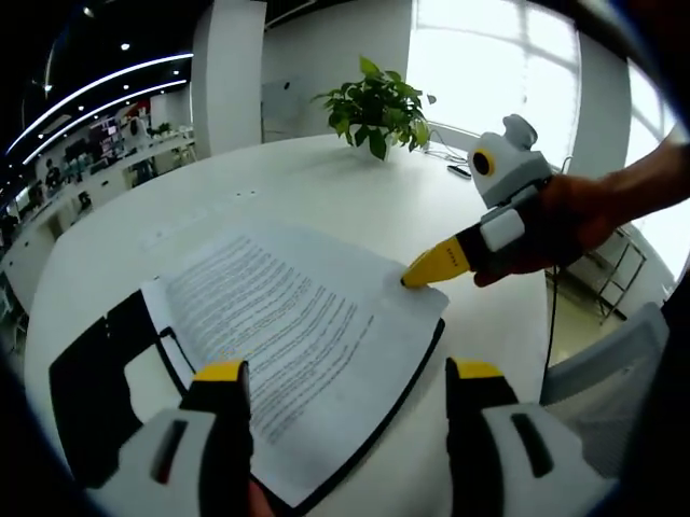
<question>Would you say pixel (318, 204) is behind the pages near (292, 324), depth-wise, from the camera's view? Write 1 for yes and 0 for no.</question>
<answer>1</answer>
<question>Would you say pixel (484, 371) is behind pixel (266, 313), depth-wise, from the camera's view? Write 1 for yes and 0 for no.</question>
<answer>0</answer>
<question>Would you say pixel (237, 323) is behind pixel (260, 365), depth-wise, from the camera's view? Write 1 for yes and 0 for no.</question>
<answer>1</answer>
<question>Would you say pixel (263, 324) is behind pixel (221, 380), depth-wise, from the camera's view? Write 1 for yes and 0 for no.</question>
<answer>1</answer>
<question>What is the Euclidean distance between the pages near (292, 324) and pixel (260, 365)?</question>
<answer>Straight line: 5.1 centimeters.</answer>
